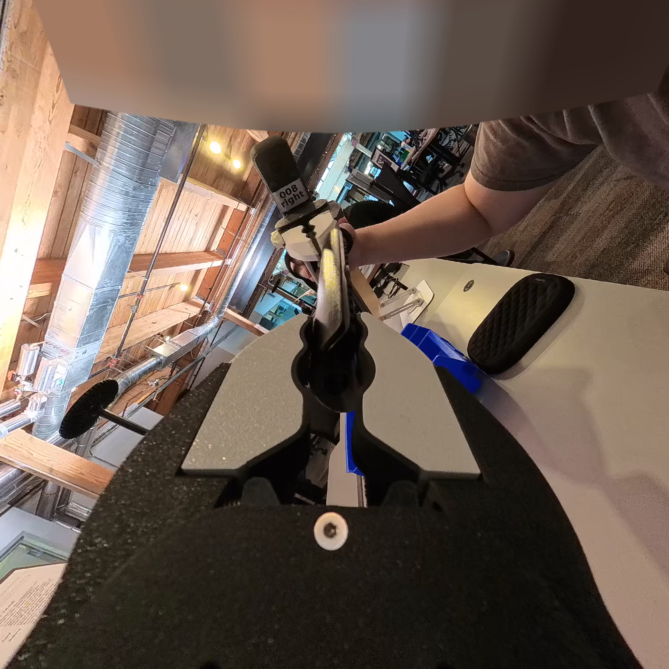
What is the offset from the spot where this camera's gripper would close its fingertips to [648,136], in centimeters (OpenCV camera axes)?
(24.7, -14.8, 7.6)

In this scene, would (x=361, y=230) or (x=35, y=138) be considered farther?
(x=35, y=138)

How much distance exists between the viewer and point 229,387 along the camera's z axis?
0.084 m

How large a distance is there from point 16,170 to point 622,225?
10.655ft

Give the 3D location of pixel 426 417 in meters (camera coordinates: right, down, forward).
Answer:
(0.025, 0.023, 0.076)

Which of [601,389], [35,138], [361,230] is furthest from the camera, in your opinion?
[35,138]

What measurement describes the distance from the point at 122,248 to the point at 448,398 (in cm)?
297.6

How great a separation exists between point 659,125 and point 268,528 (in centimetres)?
35.5

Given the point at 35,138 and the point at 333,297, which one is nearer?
the point at 333,297

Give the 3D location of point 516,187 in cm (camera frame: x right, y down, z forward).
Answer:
(22.1, -17.9, 34.1)

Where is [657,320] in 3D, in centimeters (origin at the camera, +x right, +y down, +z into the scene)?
(33.9, -1.5, 29.4)

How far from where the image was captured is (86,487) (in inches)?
93.49

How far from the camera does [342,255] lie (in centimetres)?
18.1

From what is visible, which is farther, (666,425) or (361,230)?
(361,230)

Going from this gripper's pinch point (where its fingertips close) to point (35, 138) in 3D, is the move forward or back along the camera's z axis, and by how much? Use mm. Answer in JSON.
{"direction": "forward", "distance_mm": 1507}

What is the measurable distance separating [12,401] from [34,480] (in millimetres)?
1400

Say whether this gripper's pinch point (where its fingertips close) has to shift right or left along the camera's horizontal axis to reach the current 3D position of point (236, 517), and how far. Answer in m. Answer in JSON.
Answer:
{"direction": "left", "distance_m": 0.017}

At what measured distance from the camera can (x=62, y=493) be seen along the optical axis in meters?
3.400

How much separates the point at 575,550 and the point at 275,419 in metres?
0.066

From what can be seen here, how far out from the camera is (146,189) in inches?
87.25

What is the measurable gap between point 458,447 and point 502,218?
1.401 feet

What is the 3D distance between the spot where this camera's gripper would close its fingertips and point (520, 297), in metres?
0.468

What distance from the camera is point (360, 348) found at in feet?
0.380

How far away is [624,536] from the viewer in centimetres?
23.2

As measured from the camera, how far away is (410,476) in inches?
2.51

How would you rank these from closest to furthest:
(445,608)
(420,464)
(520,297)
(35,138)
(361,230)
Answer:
(445,608), (420,464), (361,230), (520,297), (35,138)

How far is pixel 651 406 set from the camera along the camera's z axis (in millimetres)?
262
